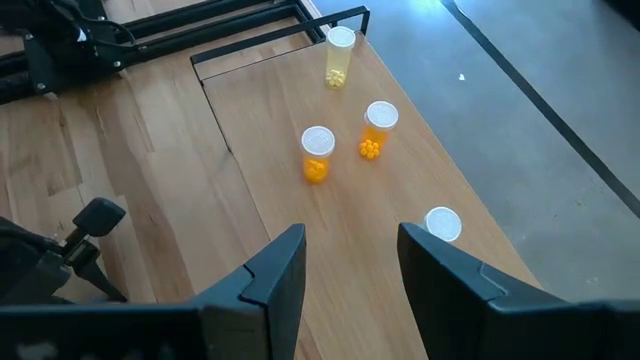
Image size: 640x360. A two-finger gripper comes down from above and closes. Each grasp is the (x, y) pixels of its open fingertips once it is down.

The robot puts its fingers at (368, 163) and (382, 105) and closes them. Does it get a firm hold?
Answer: Yes

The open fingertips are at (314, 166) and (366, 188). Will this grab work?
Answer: No

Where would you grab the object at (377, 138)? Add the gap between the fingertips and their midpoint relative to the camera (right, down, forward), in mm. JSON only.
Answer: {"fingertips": [[350, 124], [400, 143]], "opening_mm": 48, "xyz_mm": [44, -42, 295]}

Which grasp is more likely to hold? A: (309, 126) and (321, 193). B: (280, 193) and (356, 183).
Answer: A

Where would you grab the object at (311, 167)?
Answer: [[289, 155], [343, 161]]

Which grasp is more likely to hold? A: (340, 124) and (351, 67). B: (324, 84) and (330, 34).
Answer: B

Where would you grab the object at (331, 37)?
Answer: [[314, 56], [361, 63]]

